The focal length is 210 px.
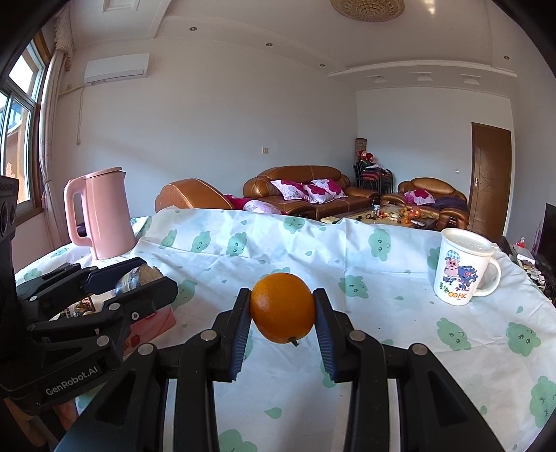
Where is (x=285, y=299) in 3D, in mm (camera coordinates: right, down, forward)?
(2, 30, 103)

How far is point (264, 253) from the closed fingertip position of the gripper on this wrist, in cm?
28.6

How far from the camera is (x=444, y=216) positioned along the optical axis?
237.1cm

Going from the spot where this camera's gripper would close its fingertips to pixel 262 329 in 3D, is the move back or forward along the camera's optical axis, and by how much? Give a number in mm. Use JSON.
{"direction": "back", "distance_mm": 24}

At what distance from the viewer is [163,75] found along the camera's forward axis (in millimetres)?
1691

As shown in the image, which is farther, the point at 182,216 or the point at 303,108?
the point at 303,108

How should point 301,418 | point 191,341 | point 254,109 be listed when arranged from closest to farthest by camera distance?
1. point 191,341
2. point 301,418
3. point 254,109

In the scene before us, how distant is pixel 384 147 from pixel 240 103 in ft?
10.057

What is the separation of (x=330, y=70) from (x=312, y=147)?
171.1 centimetres

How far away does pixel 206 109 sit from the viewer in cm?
219.9

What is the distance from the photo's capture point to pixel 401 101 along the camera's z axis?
3159 millimetres

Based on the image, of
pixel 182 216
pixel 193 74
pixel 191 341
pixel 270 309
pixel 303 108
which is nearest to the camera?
pixel 191 341

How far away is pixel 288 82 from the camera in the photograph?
2.801m

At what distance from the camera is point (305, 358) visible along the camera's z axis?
18.7 centimetres

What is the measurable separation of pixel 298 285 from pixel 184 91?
284.3 cm

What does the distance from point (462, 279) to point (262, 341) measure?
28.1 cm

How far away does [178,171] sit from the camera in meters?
2.222

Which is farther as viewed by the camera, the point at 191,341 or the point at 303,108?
the point at 303,108

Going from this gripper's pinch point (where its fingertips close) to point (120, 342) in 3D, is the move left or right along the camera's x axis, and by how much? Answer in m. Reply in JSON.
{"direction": "left", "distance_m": 0.078}

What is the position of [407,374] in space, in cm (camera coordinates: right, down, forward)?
(4.7, 5.0, 5.7)

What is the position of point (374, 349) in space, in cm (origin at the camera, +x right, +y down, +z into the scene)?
(3.5, 4.1, 6.7)

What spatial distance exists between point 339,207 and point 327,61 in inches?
105.79

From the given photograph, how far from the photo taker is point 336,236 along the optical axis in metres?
0.388

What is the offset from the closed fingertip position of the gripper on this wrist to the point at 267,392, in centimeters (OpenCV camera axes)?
(-1.3, 9.6, 2.2)

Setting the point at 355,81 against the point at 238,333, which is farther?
the point at 355,81

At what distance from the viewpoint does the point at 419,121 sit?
3.045 meters

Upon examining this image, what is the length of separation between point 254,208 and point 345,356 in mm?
1505
